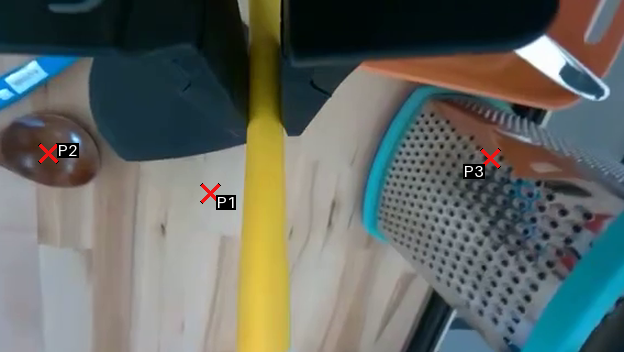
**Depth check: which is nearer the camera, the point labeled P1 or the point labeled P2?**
the point labeled P2

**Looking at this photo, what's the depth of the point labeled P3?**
0.220 meters

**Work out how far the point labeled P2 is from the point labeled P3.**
0.298 meters

